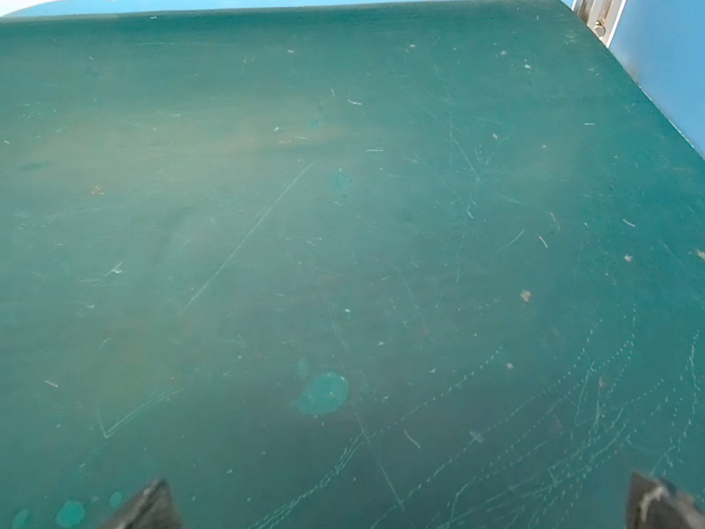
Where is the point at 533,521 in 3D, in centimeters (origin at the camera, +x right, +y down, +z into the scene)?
(6.3, 8.3, 16.2)

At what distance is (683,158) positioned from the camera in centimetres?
29.5

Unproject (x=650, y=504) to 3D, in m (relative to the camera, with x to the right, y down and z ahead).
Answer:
(0.054, 0.040, 0.082)

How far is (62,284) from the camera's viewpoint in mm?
230

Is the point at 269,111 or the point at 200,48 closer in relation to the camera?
the point at 269,111

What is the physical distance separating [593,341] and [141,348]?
195mm

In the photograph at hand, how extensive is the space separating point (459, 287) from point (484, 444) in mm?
72

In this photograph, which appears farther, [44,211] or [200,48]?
[200,48]

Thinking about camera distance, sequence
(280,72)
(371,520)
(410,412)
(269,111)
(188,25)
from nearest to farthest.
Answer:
1. (371,520)
2. (410,412)
3. (269,111)
4. (280,72)
5. (188,25)

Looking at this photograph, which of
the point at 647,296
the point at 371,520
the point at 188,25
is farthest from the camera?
the point at 188,25

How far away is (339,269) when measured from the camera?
235 millimetres

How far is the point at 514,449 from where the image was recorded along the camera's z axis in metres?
0.178

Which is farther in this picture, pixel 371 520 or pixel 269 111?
pixel 269 111

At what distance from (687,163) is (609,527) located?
0.774 feet

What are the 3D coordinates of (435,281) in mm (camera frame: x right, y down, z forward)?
(42, 7, 230)

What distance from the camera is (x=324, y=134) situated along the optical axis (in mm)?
306

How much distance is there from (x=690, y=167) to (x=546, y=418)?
0.210 meters

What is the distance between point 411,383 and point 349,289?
0.175ft

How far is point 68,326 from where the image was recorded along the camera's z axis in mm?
216

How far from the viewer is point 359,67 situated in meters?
0.360

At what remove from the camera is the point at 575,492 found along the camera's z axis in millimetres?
167

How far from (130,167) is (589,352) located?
0.258 metres

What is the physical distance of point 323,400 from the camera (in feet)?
0.629
